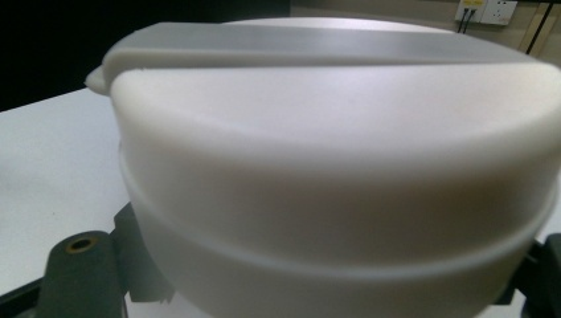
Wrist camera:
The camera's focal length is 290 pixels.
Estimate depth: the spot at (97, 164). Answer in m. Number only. 0.235
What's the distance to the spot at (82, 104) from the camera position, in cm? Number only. 33.3
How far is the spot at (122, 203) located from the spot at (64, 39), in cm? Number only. 57.7
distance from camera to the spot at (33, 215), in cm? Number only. 19.0
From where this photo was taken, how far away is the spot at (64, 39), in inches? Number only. 22.9
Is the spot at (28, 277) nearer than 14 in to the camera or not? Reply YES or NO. YES.
